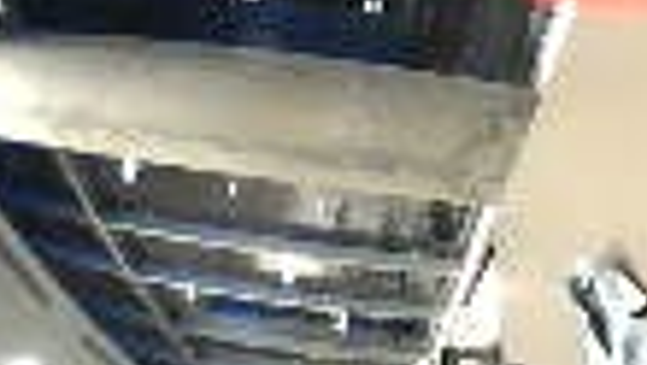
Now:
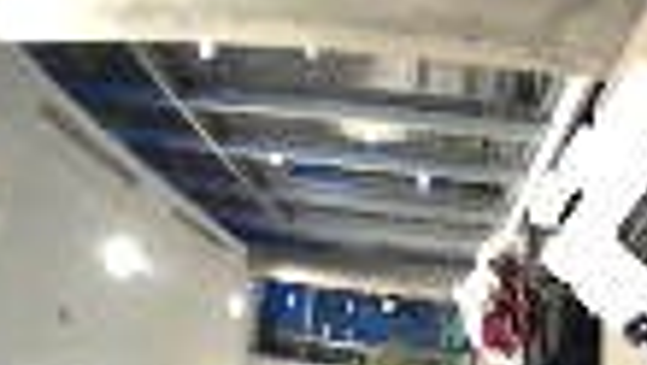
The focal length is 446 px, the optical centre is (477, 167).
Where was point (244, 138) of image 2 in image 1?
[159, 266]
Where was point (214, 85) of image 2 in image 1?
[133, 209]
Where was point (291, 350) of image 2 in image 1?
out of view
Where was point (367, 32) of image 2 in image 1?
[290, 161]
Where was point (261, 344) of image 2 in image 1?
out of view
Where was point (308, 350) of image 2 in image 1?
out of view
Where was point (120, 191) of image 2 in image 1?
[31, 307]
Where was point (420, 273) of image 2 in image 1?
out of view
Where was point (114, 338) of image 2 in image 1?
out of view
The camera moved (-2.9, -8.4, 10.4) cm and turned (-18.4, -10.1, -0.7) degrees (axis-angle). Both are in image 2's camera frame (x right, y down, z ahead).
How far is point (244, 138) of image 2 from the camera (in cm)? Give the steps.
In image 1: (159, 266)
Lens distortion: too large to triangulate
Depth ≈ 434.4 cm
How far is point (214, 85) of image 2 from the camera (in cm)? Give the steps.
In image 1: (133, 209)
Lens distortion: too large to triangulate
Depth ≈ 355.7 cm
